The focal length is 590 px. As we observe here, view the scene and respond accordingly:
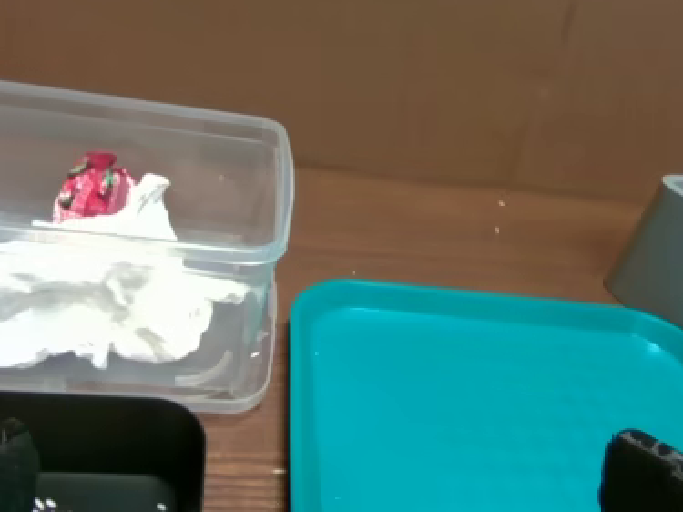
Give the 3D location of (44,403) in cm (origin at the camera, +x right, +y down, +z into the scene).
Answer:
(-12.7, 6.3, 24.9)

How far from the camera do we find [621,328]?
1.487ft

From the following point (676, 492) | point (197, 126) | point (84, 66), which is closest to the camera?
point (676, 492)

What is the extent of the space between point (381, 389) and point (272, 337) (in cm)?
7.2

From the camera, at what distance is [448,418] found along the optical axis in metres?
0.344

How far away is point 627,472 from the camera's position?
0.298 ft

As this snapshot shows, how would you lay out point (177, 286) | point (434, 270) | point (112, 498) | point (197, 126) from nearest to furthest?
point (112, 498) → point (177, 286) → point (197, 126) → point (434, 270)

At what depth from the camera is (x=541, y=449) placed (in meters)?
0.337

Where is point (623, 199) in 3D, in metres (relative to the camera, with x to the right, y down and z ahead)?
(0.332, -0.067, 0.704)

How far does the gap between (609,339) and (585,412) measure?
0.096 meters

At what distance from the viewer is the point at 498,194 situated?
25.77 inches

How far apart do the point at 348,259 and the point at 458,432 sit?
18.2 centimetres

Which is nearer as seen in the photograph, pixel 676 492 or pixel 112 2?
pixel 676 492

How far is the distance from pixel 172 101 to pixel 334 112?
0.522ft

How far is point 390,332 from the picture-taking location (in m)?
0.403

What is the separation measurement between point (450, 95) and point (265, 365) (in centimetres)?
38.0

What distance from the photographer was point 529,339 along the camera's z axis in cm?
42.5

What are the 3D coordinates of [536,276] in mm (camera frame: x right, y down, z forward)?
(167, 17, 513)

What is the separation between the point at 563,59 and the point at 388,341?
0.382 m

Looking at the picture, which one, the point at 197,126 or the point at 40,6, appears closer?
the point at 197,126

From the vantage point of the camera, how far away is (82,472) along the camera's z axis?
265 mm

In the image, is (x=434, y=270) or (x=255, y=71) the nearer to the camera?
(x=434, y=270)

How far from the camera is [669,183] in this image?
1.544 ft
